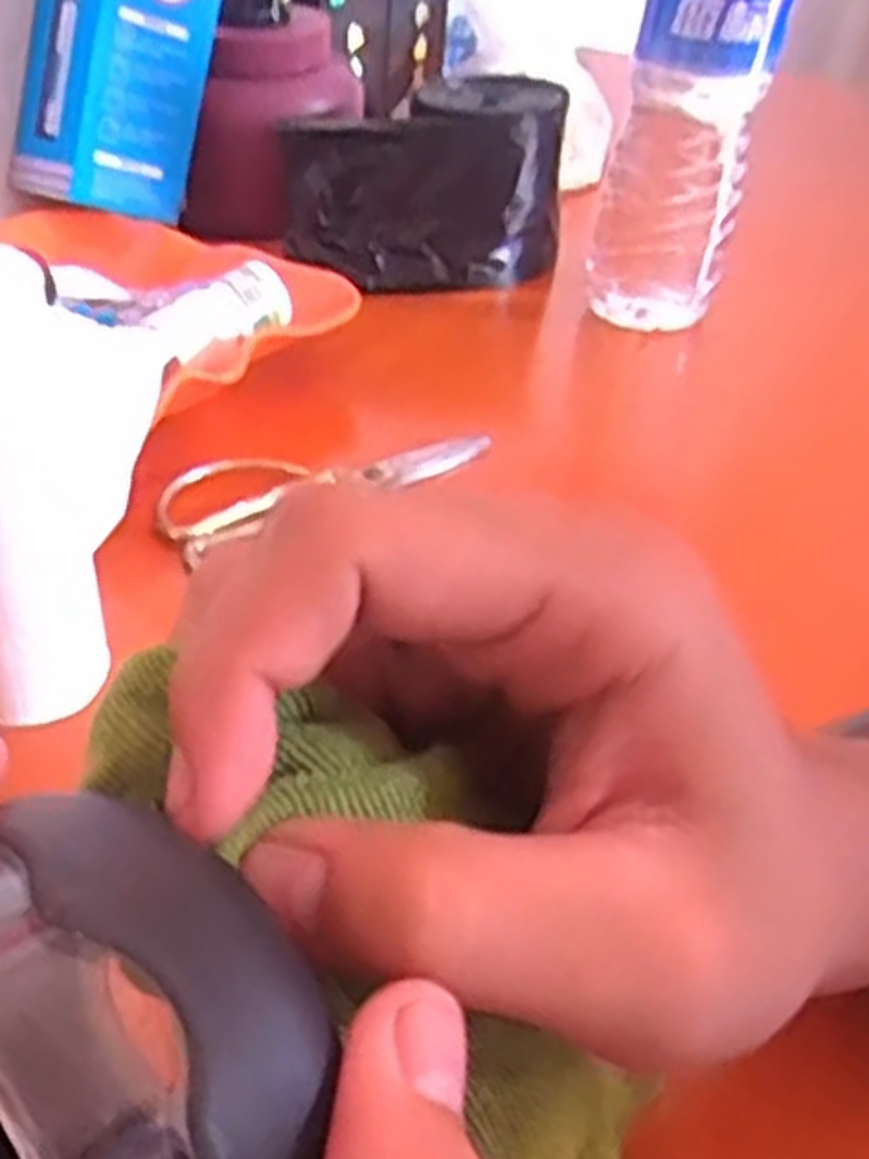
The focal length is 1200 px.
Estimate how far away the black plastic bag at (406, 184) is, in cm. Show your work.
Endpoints: (285, 184), (558, 184)
True span ≈ 14.4 cm
Span in the image = 558 - 285 = 273 px
Depth = focal length × true span / span in the image = 1200 × 14.4 / 273 = 63.3 cm
